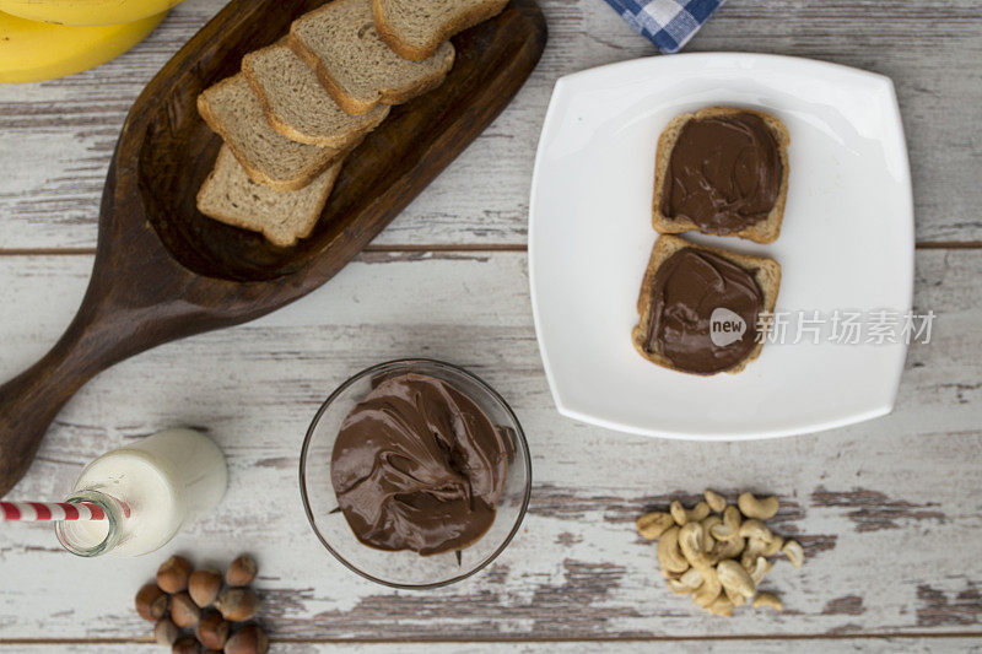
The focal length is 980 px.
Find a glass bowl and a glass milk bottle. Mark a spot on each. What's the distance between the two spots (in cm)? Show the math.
Glass bowl: pixel (408, 560), depth ≈ 57.7 cm
Glass milk bottle: pixel (146, 493), depth ≈ 57.0 cm
Difference across the image ≈ 15.7 cm
Depth difference = 57.7 - 57.0 = 0.7 cm
Straight-line distance = √(difference across the image² + depth difference²) = √(15.7² + 0.7²) = 15.7 cm
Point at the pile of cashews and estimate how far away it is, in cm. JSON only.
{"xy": [719, 550], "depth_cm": 62.9}
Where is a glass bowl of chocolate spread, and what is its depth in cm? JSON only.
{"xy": [415, 474], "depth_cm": 55.4}
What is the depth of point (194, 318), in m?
0.564
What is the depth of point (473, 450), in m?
0.560
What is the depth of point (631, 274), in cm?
61.9
